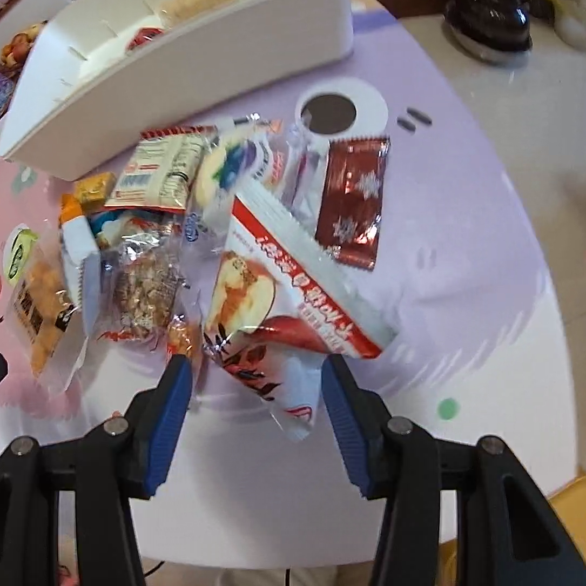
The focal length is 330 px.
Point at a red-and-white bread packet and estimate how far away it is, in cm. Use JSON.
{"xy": [283, 308], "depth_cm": 12.6}
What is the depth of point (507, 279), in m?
0.154
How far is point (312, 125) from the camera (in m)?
0.212
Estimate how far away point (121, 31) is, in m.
0.322
